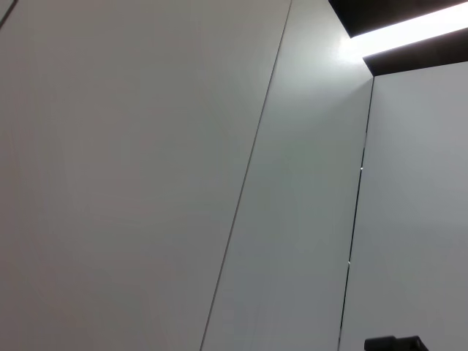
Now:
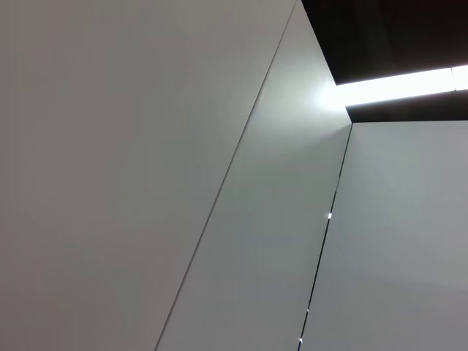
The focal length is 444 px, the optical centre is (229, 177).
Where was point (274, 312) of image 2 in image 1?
[315, 270]
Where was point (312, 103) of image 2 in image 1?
[329, 64]
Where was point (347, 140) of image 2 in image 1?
[370, 96]
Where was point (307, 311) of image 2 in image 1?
[349, 264]
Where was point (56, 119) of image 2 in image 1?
[92, 123]
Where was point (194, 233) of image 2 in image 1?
[229, 207]
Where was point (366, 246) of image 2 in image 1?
[399, 197]
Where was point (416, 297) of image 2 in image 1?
[452, 240]
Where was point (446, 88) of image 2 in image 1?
out of view
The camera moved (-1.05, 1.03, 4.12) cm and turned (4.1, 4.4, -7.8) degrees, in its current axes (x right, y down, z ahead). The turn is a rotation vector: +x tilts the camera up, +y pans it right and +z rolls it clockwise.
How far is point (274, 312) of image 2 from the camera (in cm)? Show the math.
Match in image 1: (315, 270)
Lens distortion: small
With the camera's turn undone = (315, 270) rotated by (-4.1, -4.4, 7.8) degrees = (266, 311)
Shift in x = 266 - 274 = -8 px, too small to triangulate
Estimated depth ~ 77.9 cm
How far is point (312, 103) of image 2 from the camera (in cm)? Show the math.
Match in image 1: (329, 64)
Lens distortion: small
With the camera's turn undone = (329, 64) rotated by (-4.1, -4.4, 7.8) degrees = (304, 110)
Shift in x = 304 - 312 = -8 px, too small to triangulate
Estimated depth ~ 93.8 cm
